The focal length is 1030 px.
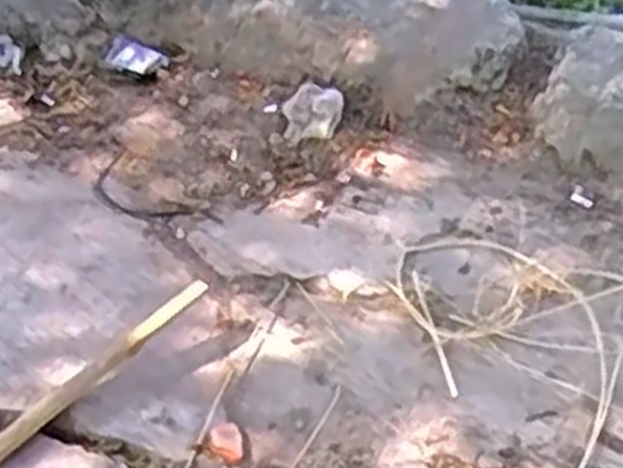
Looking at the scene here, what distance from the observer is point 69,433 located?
1167 mm

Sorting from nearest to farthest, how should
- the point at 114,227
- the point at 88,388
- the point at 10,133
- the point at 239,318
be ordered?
the point at 88,388
the point at 239,318
the point at 114,227
the point at 10,133

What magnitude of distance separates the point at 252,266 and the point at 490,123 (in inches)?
19.16

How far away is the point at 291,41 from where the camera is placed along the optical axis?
1805 mm

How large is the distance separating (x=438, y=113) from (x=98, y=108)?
57.8cm

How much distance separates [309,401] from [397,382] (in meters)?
0.111

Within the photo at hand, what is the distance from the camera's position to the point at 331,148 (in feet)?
5.307

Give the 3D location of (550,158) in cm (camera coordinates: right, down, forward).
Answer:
(36.2, -11.4, 157.7)

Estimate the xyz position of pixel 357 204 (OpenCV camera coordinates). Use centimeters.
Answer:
(6.8, -4.4, 152.6)

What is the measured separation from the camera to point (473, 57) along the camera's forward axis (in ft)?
5.570

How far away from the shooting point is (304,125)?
1.640 meters

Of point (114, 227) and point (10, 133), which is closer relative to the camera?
point (114, 227)

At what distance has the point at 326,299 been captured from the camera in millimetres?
1371

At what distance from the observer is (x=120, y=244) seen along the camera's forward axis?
1.465 meters

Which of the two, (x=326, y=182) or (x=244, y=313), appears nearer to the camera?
(x=244, y=313)

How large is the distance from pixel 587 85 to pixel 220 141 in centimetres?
58.1

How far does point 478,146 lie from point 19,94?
801 mm

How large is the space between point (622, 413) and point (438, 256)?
331mm

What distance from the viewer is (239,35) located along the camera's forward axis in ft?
6.076

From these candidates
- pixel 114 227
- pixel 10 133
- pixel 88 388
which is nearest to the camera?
pixel 88 388

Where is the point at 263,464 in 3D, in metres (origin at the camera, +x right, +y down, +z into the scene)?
(-0.053, 0.255, 1.145)

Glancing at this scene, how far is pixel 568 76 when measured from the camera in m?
1.634

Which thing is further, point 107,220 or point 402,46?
point 402,46
